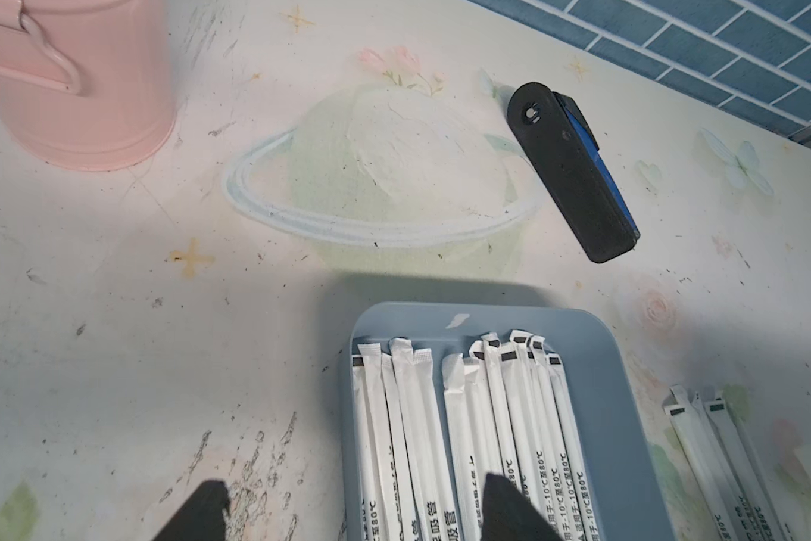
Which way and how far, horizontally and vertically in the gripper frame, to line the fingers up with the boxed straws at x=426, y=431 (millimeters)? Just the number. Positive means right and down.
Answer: [42, 98]
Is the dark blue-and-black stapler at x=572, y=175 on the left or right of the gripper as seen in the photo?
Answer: right
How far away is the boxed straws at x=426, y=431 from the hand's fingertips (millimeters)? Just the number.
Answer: 145
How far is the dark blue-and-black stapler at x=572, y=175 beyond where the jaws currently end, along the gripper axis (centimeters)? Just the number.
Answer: 27.1
